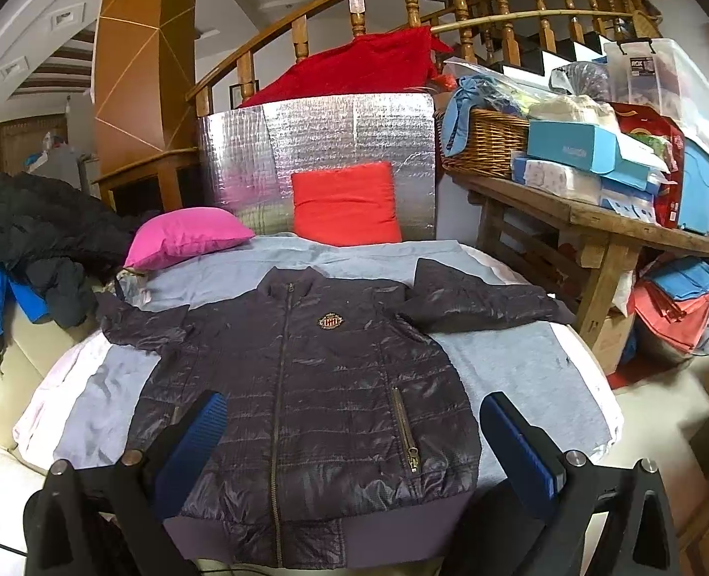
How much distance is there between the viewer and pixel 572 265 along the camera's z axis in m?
0.75

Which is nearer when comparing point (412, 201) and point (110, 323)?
point (110, 323)

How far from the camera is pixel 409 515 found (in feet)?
0.86

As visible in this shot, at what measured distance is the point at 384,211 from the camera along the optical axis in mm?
1091

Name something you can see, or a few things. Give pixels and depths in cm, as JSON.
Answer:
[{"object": "grey sheet", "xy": [519, 364], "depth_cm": 45.3}, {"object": "quilted jacket", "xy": [306, 399], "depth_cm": 40.6}]

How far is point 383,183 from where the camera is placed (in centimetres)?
112.6

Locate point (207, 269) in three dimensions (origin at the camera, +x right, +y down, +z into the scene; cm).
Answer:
(-43.0, -5.7, 82.5)

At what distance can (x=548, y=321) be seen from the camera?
54.1 centimetres

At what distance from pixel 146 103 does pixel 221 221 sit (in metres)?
0.65

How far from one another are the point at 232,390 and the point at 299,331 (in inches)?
7.02

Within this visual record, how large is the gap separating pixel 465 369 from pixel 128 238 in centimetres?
97.1

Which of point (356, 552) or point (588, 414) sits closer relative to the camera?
point (356, 552)

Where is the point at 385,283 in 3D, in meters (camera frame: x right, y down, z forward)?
(0.070, -0.011, 0.685)

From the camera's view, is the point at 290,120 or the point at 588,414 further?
the point at 290,120

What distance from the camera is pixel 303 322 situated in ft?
1.93

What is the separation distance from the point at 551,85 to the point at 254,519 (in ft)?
4.82

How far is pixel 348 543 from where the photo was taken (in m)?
0.25

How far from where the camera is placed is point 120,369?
488 mm
